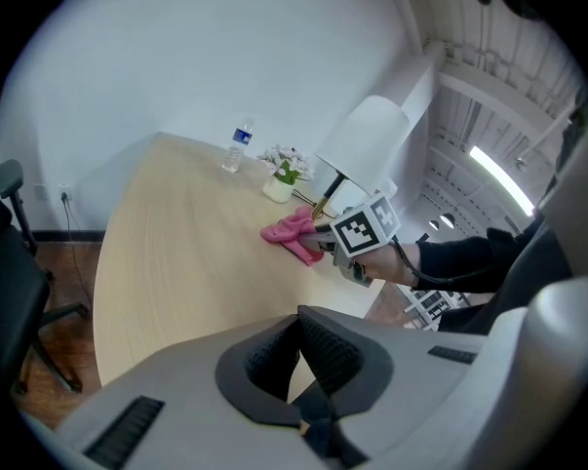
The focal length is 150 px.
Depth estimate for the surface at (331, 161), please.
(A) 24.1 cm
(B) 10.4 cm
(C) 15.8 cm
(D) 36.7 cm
A

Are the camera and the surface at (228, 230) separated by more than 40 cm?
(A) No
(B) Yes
A

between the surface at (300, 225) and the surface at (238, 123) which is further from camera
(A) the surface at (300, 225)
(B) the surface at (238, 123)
B

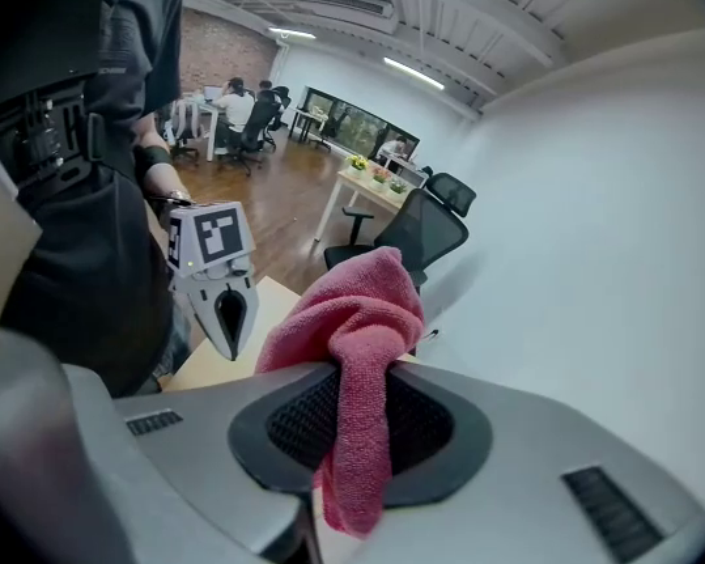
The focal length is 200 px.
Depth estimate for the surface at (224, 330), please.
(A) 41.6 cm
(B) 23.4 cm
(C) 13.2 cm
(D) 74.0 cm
B

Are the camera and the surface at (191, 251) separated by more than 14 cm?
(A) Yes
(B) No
A

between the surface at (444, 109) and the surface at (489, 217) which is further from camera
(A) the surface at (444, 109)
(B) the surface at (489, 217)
A

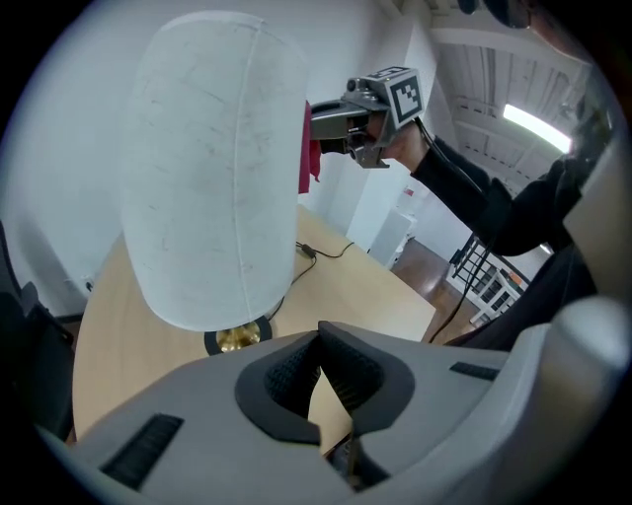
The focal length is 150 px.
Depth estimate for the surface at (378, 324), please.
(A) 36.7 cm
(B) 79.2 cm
A

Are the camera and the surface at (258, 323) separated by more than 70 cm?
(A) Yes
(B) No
B

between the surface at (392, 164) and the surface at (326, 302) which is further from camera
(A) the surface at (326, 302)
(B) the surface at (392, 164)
B

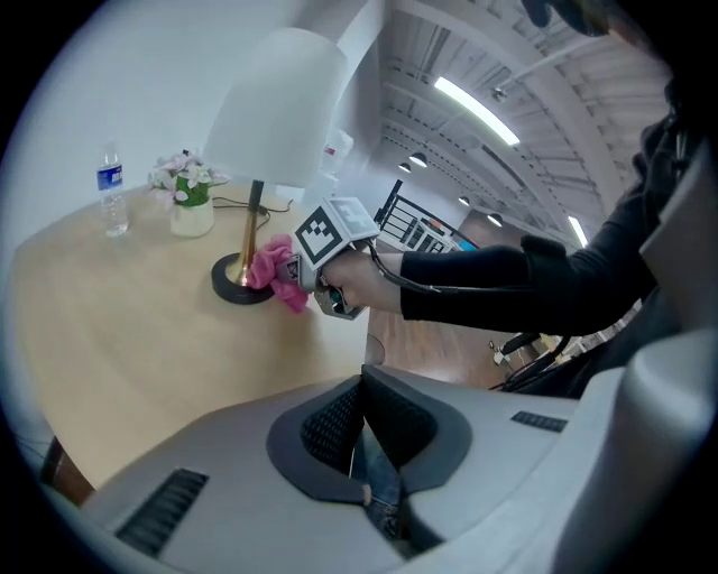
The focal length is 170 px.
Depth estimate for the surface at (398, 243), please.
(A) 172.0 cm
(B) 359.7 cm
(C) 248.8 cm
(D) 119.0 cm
B

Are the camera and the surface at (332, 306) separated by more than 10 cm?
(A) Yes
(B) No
A

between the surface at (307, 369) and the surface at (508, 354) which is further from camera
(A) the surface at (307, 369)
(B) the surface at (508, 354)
B

